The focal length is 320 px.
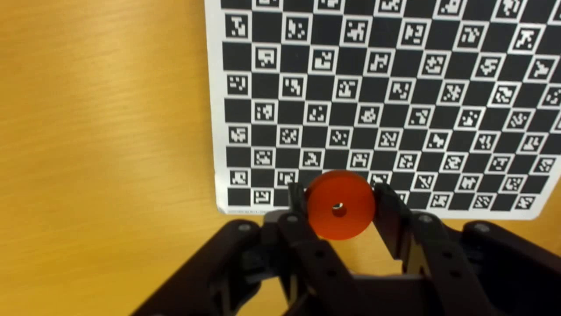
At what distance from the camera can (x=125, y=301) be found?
0.34 m

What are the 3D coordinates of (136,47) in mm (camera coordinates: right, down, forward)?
(-106, -82, 234)

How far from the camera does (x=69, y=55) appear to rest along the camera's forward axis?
23.5 cm

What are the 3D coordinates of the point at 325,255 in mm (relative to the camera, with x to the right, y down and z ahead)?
(13, 29, 96)

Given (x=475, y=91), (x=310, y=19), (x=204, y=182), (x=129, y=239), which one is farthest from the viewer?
(x=129, y=239)

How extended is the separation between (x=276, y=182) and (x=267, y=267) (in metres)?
0.16

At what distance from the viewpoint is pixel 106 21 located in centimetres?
22.6

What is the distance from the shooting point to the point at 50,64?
0.24 metres

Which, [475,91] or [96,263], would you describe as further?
[96,263]

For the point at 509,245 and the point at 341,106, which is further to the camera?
the point at 341,106

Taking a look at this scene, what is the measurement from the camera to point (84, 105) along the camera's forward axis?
9.87 inches

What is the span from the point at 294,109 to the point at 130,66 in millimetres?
126

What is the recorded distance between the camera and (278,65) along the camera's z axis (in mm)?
226

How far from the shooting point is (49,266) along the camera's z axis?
0.32 metres

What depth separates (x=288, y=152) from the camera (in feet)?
0.85

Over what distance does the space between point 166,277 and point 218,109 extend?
195 millimetres

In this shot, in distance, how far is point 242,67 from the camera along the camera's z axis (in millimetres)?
226

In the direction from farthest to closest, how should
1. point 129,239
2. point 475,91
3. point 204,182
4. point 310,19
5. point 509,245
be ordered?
point 129,239, point 204,182, point 475,91, point 310,19, point 509,245

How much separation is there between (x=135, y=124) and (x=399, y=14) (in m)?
0.21

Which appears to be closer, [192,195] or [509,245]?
[509,245]

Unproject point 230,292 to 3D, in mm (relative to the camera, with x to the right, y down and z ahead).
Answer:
(-17, 45, 109)

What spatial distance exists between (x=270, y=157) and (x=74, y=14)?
6.77 inches

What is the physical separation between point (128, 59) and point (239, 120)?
9.2 centimetres
